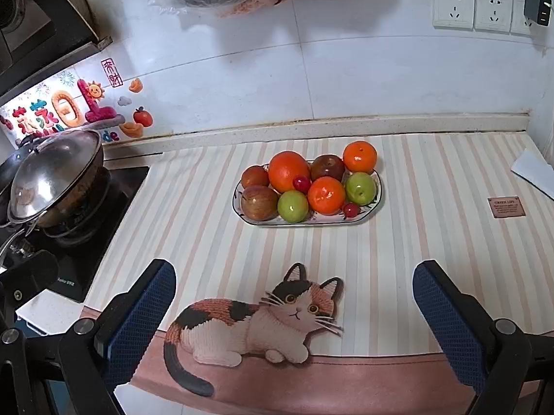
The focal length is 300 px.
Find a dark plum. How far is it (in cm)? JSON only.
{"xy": [327, 166], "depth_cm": 53.1}
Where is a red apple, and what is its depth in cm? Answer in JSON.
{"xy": [260, 201], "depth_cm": 50.1}
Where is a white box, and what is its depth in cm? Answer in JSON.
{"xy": [541, 179], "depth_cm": 46.2}
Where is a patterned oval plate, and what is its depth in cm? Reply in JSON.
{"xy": [367, 210], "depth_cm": 49.8}
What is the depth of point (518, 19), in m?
0.411
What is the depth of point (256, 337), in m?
0.392
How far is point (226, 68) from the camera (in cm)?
60.2
